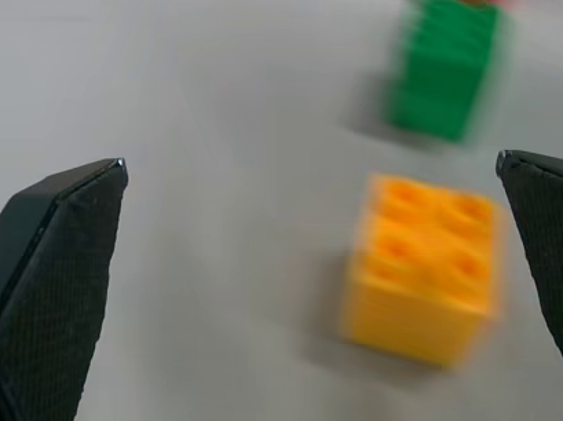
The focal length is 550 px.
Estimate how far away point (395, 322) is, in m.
0.129
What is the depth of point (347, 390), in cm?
13.3
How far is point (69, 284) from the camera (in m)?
0.074
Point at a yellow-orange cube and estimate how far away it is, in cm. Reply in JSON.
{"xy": [426, 266], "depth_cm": 12.1}
